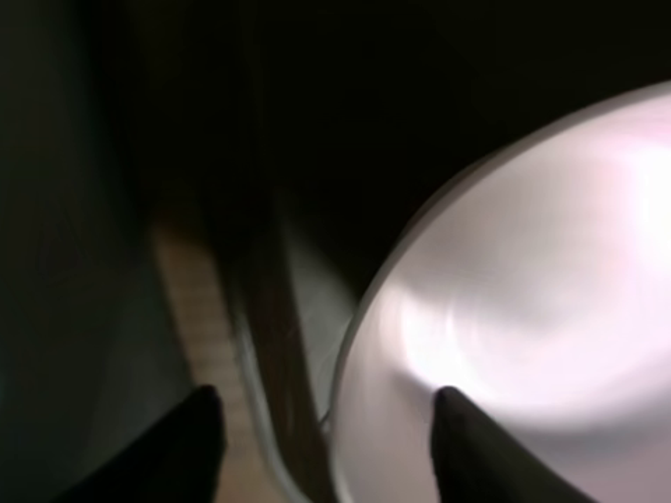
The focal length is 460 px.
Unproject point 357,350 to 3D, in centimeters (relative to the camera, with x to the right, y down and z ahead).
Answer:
(0.5, 2.5, 11.6)

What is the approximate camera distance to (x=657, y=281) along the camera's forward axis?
0.367 ft

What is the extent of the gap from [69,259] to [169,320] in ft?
0.102

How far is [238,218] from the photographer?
0.378ft

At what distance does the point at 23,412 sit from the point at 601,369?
166 mm

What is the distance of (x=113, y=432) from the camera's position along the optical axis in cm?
13.8

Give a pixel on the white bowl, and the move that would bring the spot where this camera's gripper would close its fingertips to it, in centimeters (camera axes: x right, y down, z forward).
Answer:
(569, 280), offset (6.1, -2.7, 1.8)

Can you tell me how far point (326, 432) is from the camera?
0.445ft

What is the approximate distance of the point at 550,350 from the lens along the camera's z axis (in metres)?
0.120

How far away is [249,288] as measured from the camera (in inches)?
4.77

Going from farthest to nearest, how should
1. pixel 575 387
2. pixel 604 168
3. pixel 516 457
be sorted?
pixel 575 387 → pixel 604 168 → pixel 516 457

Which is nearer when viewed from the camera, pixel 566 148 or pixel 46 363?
pixel 566 148

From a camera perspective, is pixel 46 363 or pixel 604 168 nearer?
pixel 604 168

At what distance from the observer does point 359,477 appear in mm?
115

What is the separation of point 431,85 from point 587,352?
79mm

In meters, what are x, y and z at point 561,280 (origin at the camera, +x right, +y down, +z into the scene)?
(0.055, 0.007, 0.113)

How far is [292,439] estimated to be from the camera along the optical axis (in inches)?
5.35

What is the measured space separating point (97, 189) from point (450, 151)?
0.088 meters
